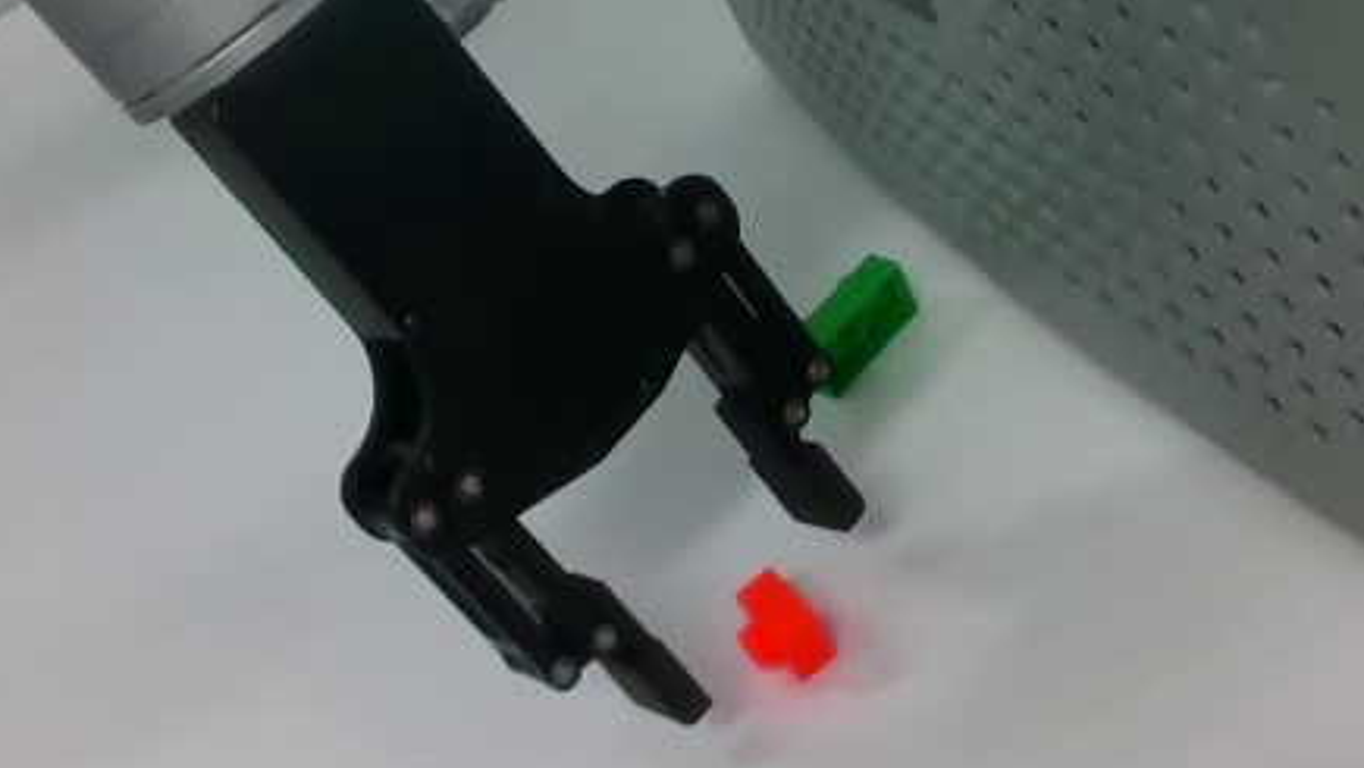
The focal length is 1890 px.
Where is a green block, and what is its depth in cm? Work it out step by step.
Position in the image: (863, 315)
Opposite edges: (827, 297), (884, 351)
Span in the image = √((884 − 827)² + (351 − 297)²) = 79 px
Real span ≈ 1.9 cm
Depth = focal length × real span / span in the image = 1890 × 1.9 / 79 = 45.5 cm
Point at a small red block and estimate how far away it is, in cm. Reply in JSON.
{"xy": [785, 628], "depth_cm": 37.0}
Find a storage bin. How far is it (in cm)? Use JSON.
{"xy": [1218, 26], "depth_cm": 26.9}
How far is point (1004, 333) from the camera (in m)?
0.42
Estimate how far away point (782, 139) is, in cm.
50.9
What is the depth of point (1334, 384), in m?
0.31
